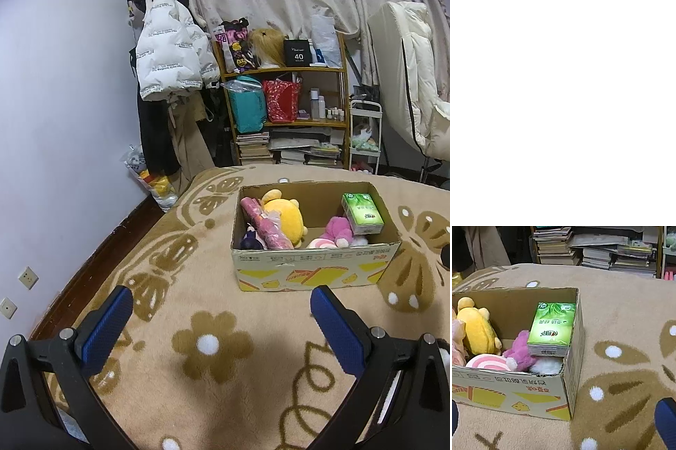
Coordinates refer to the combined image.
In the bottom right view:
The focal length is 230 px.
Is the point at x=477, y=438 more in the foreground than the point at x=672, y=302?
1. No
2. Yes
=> 2
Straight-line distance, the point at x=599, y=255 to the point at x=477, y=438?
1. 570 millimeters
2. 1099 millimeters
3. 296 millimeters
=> 2
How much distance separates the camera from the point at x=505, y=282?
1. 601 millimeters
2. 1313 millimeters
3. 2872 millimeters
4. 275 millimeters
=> 1
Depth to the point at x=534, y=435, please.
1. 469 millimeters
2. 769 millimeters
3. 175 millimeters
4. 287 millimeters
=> 4
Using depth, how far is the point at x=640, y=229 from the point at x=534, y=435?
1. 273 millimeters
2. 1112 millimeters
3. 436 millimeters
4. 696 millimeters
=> 2
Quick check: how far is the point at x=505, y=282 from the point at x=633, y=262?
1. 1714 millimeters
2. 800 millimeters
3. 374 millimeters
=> 2
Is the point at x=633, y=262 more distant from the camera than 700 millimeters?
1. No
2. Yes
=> 2
